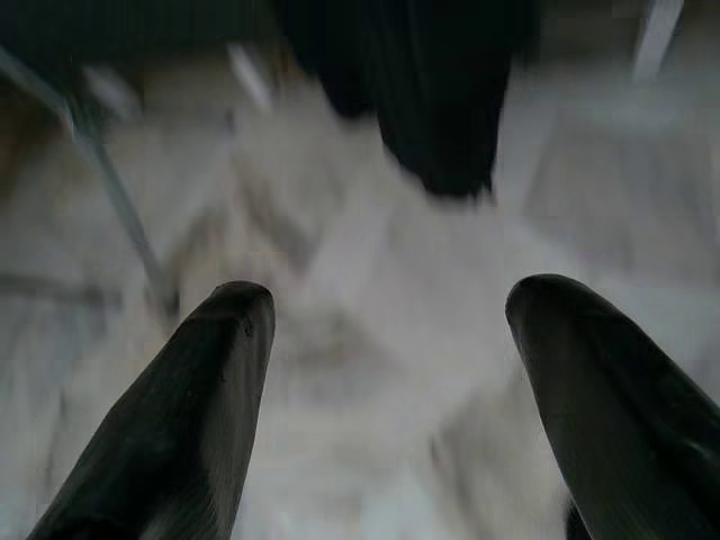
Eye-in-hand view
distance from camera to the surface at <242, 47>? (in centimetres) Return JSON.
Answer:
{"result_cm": 80.4}
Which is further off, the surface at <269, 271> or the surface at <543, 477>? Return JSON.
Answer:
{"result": "surface at <269, 271>"}
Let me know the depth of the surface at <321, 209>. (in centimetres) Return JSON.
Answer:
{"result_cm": 87.7}
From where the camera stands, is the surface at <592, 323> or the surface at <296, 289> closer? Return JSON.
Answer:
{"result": "surface at <592, 323>"}
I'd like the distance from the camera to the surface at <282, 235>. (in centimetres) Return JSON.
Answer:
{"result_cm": 88.4}
